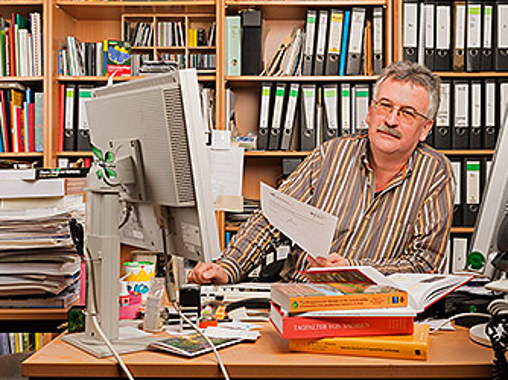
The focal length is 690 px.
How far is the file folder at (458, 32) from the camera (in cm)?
308.8
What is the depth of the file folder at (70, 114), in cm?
321.5
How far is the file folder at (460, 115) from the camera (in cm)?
306.4
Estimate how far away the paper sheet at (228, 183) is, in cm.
269.1
